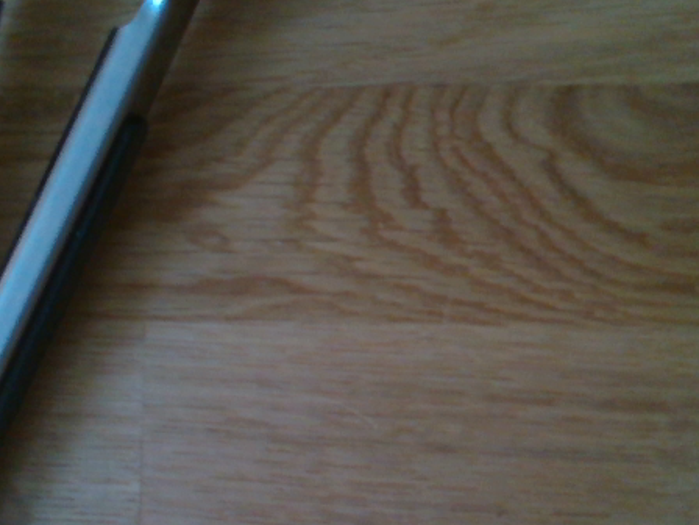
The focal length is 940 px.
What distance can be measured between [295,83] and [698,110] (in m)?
0.082

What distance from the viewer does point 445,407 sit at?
0.633 ft

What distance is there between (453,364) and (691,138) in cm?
6.6

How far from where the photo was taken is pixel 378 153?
196 millimetres

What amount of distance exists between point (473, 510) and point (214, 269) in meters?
0.072

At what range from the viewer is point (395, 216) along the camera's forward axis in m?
0.195

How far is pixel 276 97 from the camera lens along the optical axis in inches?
7.74

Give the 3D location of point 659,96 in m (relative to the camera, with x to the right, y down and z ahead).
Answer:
(0.063, -0.034, 0.196)

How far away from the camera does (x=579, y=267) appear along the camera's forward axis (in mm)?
194

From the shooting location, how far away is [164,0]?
17.0cm

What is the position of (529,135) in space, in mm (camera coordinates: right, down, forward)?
(37, -26, 196)

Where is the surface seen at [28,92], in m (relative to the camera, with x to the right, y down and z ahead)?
(-0.067, -0.036, 0.198)

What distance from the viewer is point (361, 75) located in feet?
0.645

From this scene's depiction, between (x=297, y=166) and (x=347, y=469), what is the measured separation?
0.207 ft

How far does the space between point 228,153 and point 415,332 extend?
5.3 centimetres

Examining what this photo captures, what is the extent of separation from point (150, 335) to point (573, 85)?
0.101 m

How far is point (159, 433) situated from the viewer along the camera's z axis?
0.633 feet

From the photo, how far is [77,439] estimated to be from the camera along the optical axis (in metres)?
0.193
